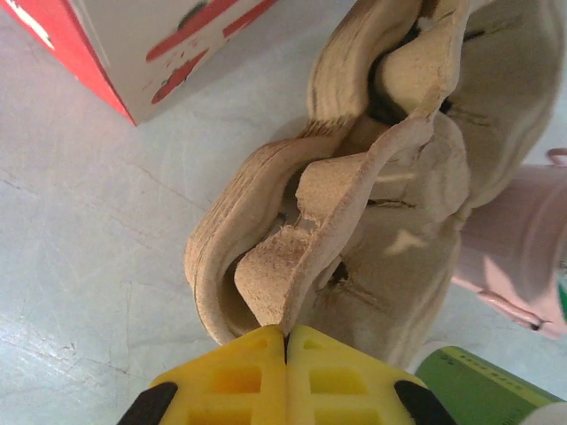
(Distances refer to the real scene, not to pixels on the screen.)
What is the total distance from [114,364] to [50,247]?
0.265 feet

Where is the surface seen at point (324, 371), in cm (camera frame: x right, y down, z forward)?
(0.9, 3.2, 7.0)

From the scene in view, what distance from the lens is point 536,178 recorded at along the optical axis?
0.188 m

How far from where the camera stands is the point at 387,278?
0.162 meters

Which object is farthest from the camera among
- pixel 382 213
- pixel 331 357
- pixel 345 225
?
pixel 382 213

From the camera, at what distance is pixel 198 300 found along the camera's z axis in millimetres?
140

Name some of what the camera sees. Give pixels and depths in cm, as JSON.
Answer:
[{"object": "carrier", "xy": [355, 204], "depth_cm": 9.9}]

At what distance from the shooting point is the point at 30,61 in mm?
173

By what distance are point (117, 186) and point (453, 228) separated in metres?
0.177

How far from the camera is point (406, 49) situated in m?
0.140

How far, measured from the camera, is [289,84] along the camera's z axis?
0.219 meters

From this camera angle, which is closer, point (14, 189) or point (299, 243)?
point (299, 243)

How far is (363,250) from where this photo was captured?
0.162 m

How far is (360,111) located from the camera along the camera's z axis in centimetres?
14.8

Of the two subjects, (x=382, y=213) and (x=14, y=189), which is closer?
(x=382, y=213)

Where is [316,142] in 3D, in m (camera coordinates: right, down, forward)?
(0.016, -0.030, 0.147)

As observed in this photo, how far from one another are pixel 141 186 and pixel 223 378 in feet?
0.508

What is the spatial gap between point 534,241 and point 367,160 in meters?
0.123
